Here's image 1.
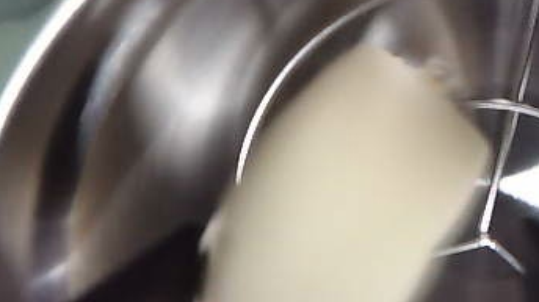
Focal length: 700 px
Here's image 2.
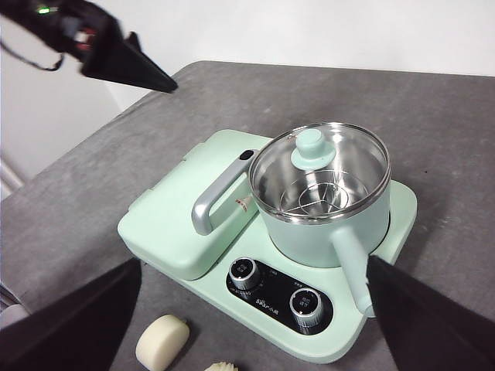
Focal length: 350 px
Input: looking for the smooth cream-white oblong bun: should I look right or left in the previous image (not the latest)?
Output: right
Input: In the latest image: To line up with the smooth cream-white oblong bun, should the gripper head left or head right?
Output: left
